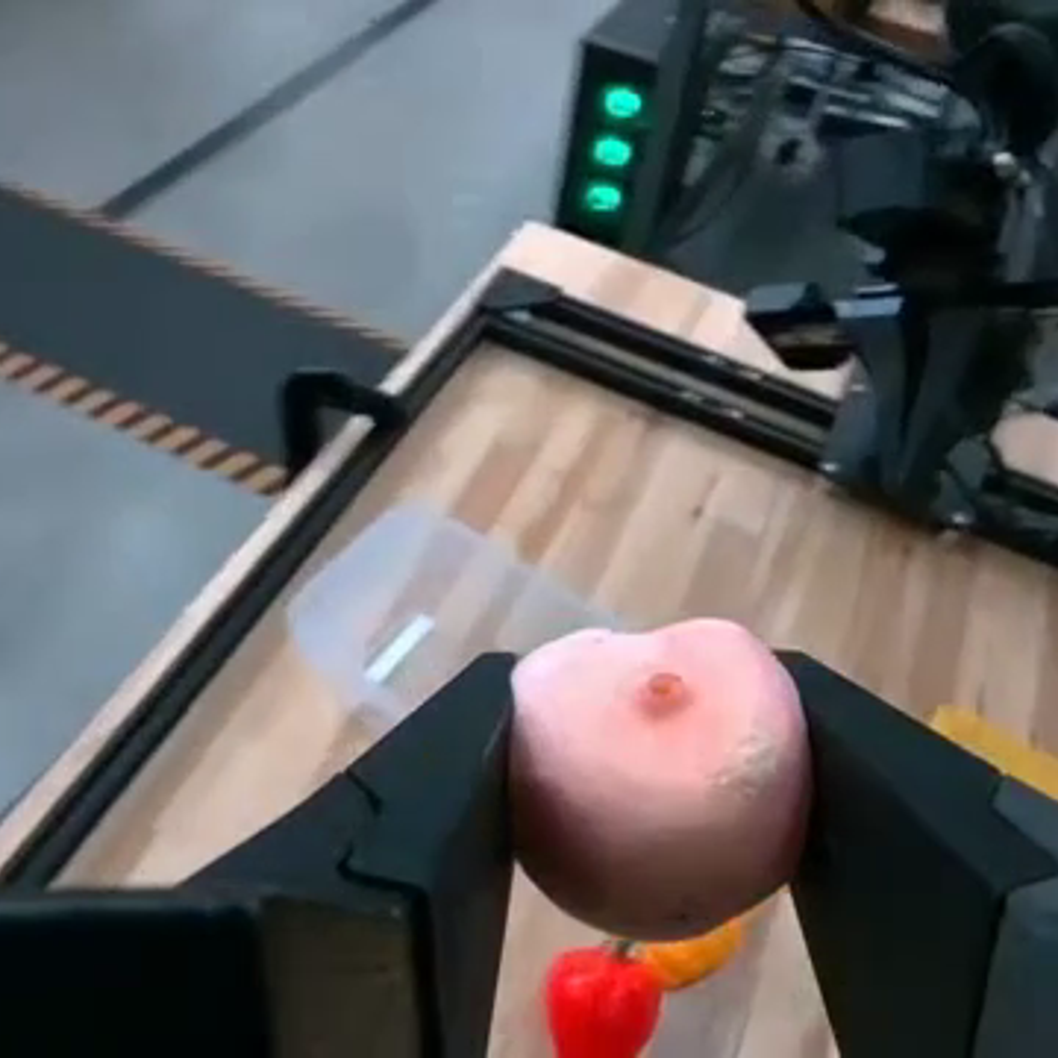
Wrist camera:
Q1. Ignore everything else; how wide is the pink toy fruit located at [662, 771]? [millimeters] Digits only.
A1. 27

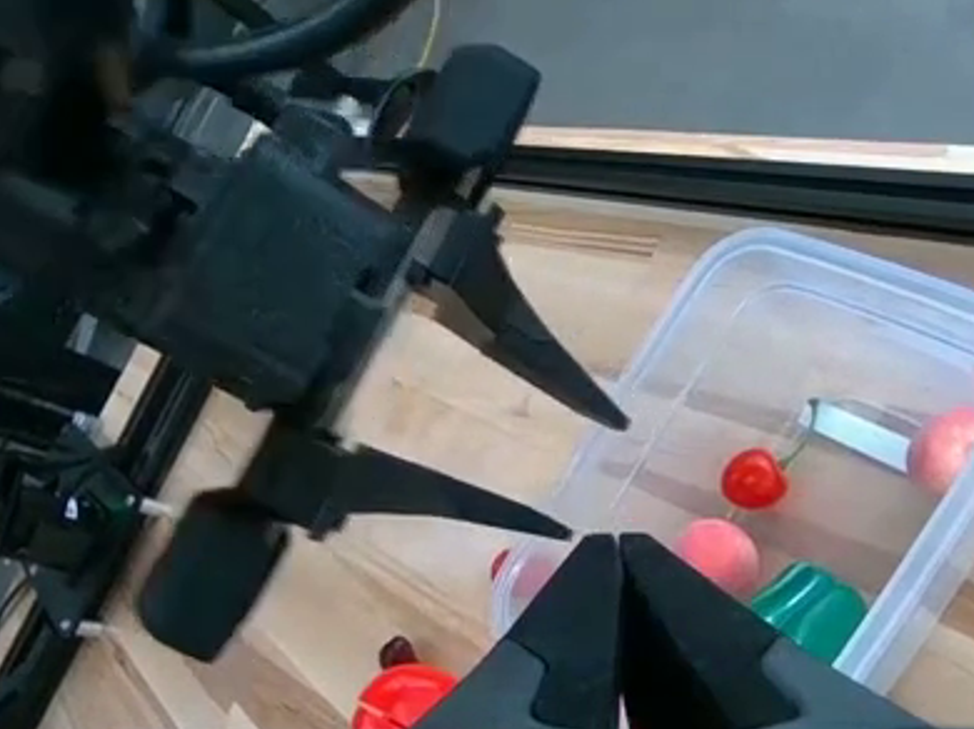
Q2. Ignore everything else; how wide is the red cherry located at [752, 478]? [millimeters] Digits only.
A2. 26

